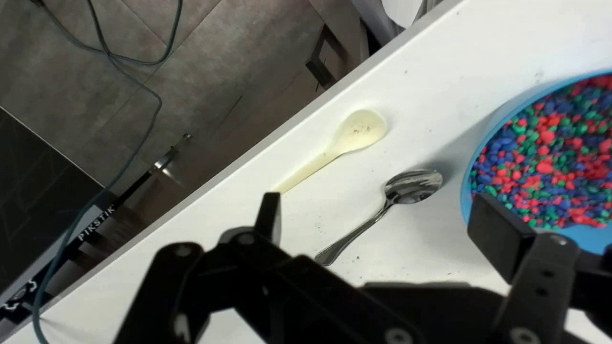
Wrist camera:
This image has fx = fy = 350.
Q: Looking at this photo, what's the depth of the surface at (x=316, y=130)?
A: about 0.335 metres
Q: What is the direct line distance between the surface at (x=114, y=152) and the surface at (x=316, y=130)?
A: about 1.384 metres
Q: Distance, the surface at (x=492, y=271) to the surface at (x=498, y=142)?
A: about 0.208 metres
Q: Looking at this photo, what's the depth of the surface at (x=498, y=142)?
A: about 0.274 metres
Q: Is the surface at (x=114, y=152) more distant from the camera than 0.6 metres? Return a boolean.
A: true
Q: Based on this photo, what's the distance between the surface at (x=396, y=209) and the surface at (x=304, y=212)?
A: about 0.100 metres
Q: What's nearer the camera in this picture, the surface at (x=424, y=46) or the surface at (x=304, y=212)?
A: the surface at (x=424, y=46)
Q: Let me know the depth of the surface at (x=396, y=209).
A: about 0.377 metres
